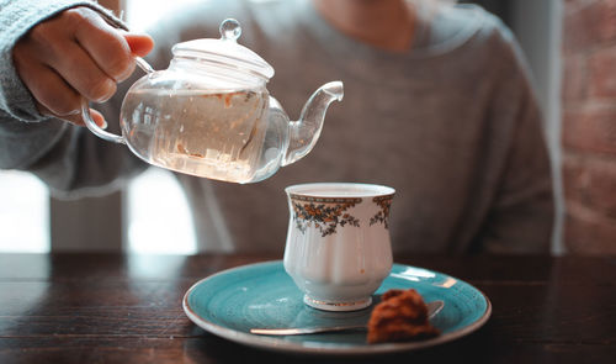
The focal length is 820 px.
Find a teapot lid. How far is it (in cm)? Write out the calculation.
Pixel: (226, 51)
Opposite edges: (175, 45), (272, 68)
Size in the image = sqrt((272 - 175)^2 + (68 - 45)^2) = 100 px
Real size ≈ 6.6 cm
Depth = focal length * real size / size in the image = 820 * 6.6 / 100 = 54.1 cm
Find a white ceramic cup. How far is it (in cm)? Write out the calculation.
Pixel: (339, 242)
Opposite edges: (336, 310), (340, 183)
Size in the image = sqrt((340 - 336)^2 + (310 - 183)^2) = 127 px
Real size ≈ 9.0 cm
Depth = focal length * real size / size in the image = 820 * 9.0 / 127 = 58.1 cm
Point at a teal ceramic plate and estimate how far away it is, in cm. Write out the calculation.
Pixel: (288, 310)
Opposite edges: (185, 307), (490, 310)
Size in the image = sqrt((490 - 185)^2 + (310 - 307)^2) = 305 px
Real size ≈ 21.7 cm
Depth = focal length * real size / size in the image = 820 * 21.7 / 305 = 58.3 cm
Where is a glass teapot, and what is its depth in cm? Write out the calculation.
Pixel: (216, 112)
Opposite edges: (83, 107), (322, 120)
Size in the image = sqrt((322 - 83)^2 + (120 - 107)^2) = 239 px
Real size ≈ 16.0 cm
Depth = focal length * real size / size in the image = 820 * 16.0 / 239 = 54.9 cm
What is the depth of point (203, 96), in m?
0.54
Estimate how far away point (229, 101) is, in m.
0.54
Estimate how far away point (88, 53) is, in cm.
53.9
